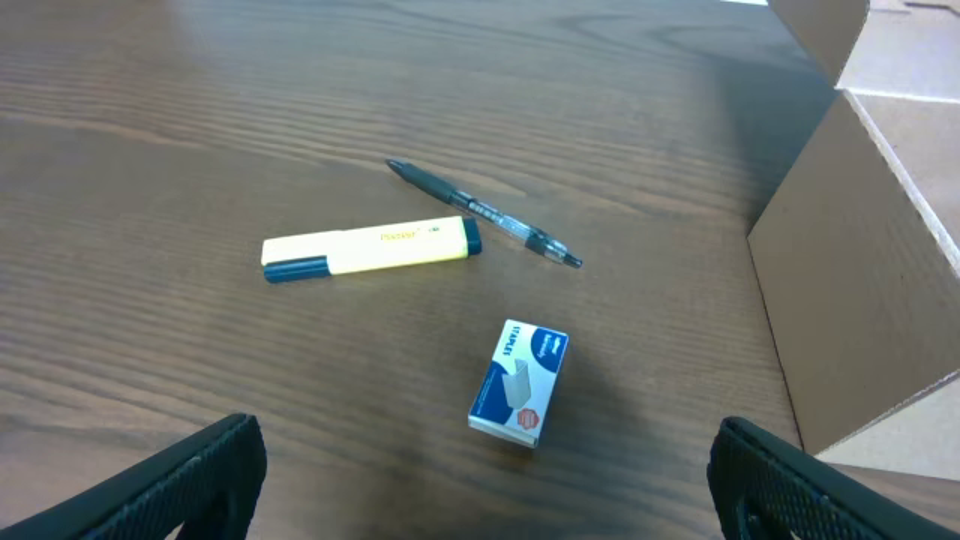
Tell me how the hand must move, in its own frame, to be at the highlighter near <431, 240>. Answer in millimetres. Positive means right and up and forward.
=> [-28, -31, 176]
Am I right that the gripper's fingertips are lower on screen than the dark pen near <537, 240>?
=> Yes.
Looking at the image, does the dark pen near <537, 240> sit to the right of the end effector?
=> Yes.
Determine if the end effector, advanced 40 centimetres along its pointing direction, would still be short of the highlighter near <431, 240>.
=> No.
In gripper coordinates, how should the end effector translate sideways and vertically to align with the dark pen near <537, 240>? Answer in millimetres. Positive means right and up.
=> [31, -35]
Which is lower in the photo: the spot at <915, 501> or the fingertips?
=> The spot at <915, 501>.
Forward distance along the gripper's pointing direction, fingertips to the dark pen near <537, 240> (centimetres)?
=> 18.7
